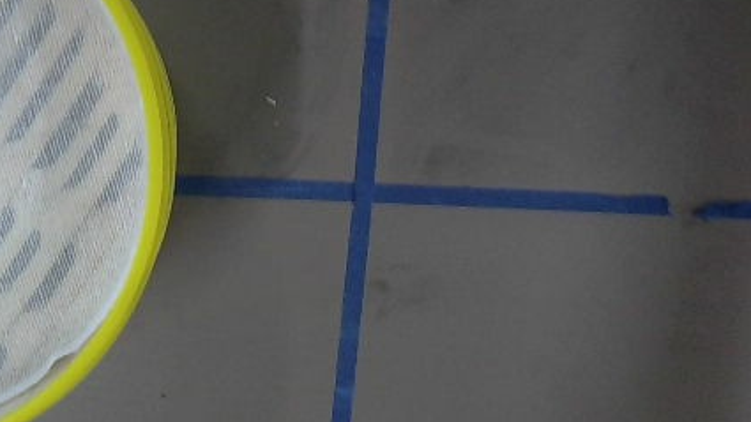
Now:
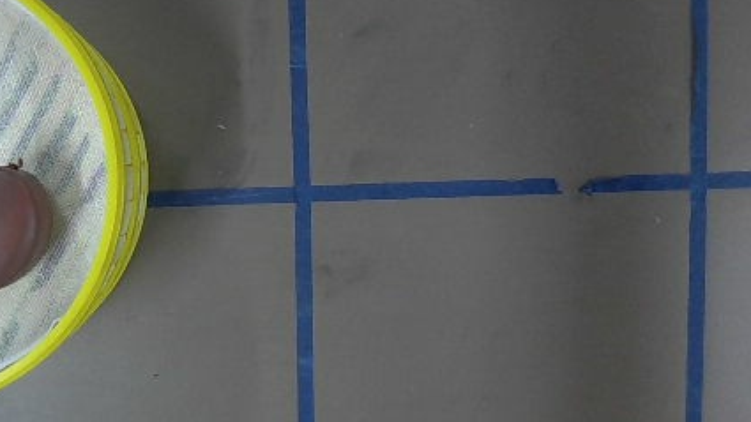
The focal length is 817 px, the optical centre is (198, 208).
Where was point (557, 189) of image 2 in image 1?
[667, 211]
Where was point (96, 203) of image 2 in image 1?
[120, 204]
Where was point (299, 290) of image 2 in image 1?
[346, 308]
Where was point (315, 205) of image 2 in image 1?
[377, 207]
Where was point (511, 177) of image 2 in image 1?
[616, 192]
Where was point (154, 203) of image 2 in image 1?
[180, 191]
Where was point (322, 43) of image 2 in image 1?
[408, 5]
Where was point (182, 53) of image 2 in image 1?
[230, 3]
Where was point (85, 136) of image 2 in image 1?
[112, 115]
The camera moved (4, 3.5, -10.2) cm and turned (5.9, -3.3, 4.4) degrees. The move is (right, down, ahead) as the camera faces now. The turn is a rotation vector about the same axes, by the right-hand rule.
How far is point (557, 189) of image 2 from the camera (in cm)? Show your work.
In image 1: (667, 211)
Lens distortion: small
With the camera's turn undone = (667, 211) rotated by (-5.9, 3.3, -4.4) degrees = (736, 258)
Shift in x = 736 - 557 = 179 px
Pixels from centre = 736 - 198 = 538 px
Depth = (focal length * move right - pixels from centre * move ahead) / shift = (817 * 4 - 538 * (-10.2)) / 179 = (3268 - (-5487.6)) / 179 = 8755.6 / 179 = 48.9 cm
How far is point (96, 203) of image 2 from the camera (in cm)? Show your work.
In image 1: (120, 204)
Lens distortion: small
With the camera's turn undone = (120, 204) rotated by (-5.9, 3.3, -4.4) degrees = (170, 292)
Shift in y = 292 - 203 = 89 px
Pixels from centre = 292 - 208 = 84 px
Depth = (focal length * move down - pixels from centre * move ahead) / shift = (817 * 3.5 - 84 * (-10.2)) / 89 = (2859.5 - (-856.8)) / 89 = 3716.3 / 89 = 41.8 cm
